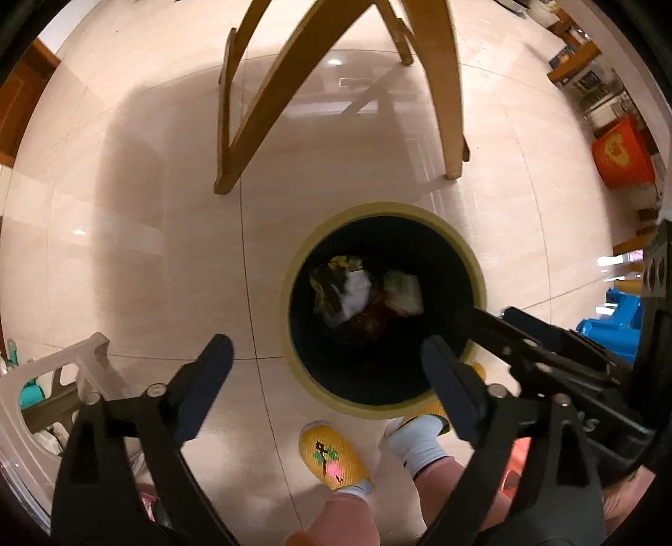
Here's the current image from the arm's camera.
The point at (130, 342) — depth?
19.7 inches
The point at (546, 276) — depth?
21.4 inches
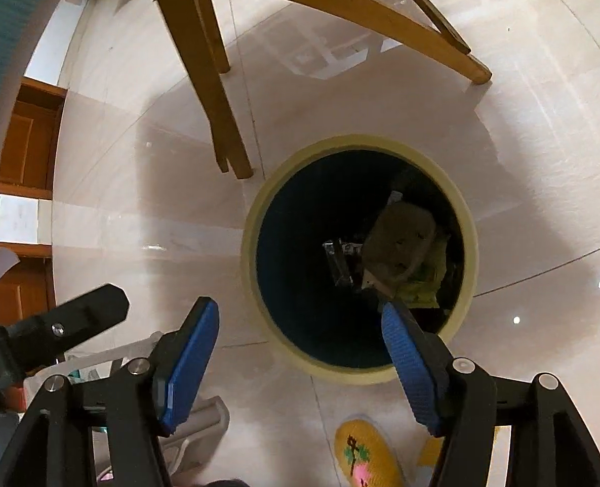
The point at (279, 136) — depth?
24.5 inches
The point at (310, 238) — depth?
16.6 inches
